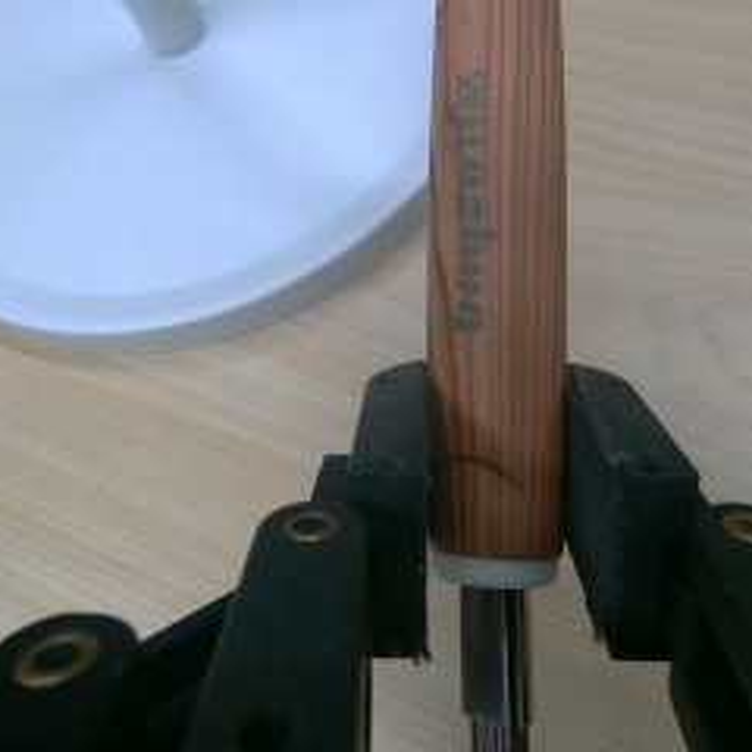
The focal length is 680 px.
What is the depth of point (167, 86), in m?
0.207
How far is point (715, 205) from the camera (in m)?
0.174
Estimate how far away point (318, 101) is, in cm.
19.5
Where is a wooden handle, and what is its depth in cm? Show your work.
Location: (496, 108)
Edge pixels: (430, 280), (562, 280)
Apparent size = 562 − 430 = 132 px
Physical size ≈ 1.6 cm
Depth = focal length × physical size / apparent size = 680 × 1.6 / 132 = 8.2 cm
